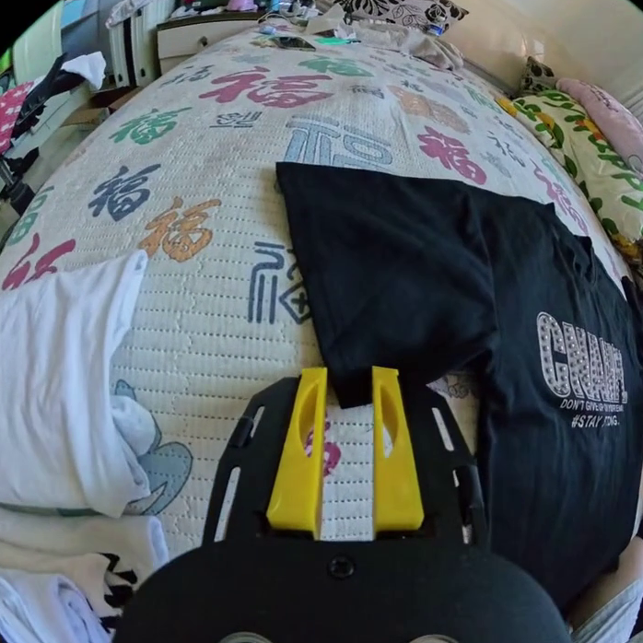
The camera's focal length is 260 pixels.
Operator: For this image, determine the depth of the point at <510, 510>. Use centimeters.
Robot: 16.1 centimeters
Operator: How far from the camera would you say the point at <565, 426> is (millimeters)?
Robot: 204 millimeters
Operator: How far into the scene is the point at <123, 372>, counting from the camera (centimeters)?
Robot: 15.3 centimeters
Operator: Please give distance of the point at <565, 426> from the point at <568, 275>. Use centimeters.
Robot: 24.7 centimeters
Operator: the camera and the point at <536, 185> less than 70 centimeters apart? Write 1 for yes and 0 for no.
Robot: 1
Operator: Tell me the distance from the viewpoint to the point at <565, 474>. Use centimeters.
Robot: 18.1 centimeters
